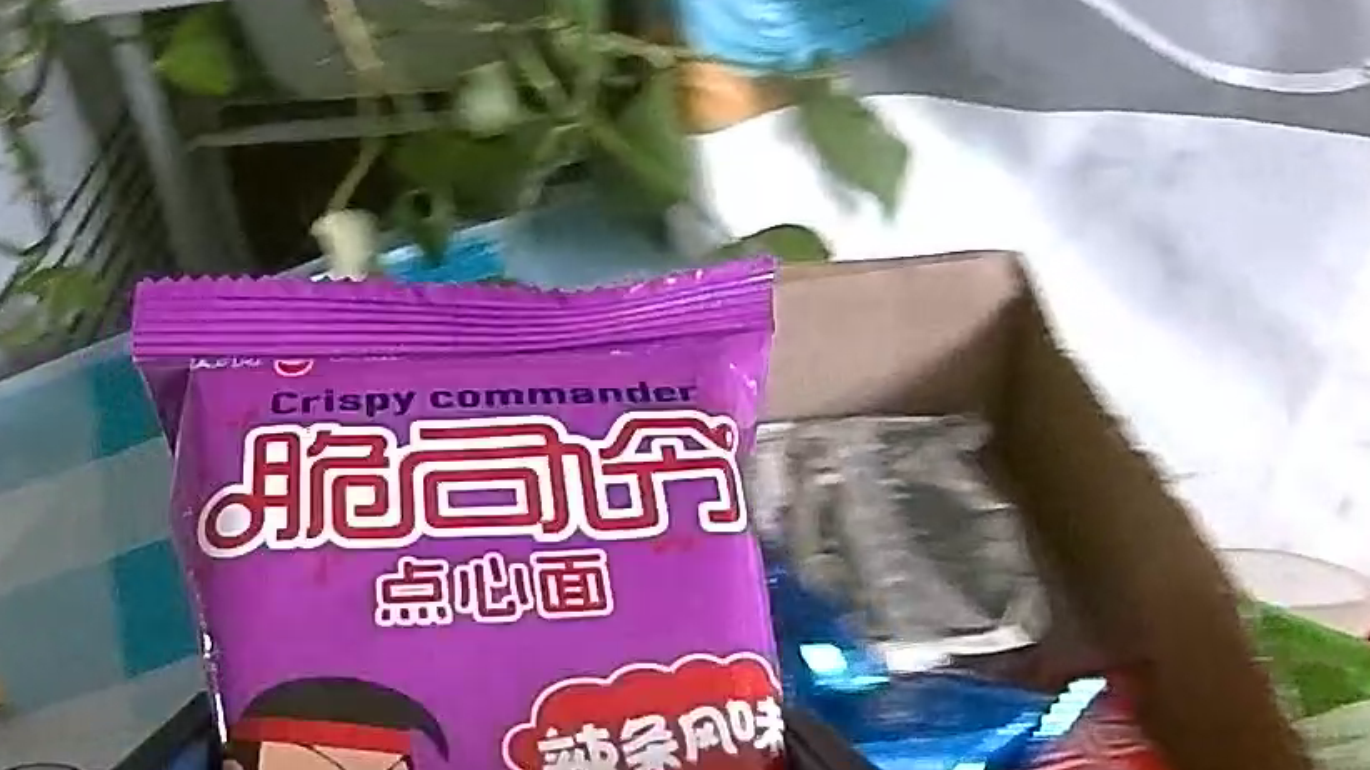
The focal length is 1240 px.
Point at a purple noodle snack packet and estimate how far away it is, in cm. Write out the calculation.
Pixel: (484, 620)
Edge pixels: (210, 691), (777, 652)
Span in pixels = sqrt((777 - 210)**2 + (691 - 652)**2) = 568 px
Physical span ~ 5.8 cm
Distance = focal length * physical span / span in pixels = 1240 * 5.8 / 568 = 12.7 cm
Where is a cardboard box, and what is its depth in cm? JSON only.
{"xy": [1112, 457], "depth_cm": 28.5}
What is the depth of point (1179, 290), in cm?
46.2
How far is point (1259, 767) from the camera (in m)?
0.223
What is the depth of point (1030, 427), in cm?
32.2
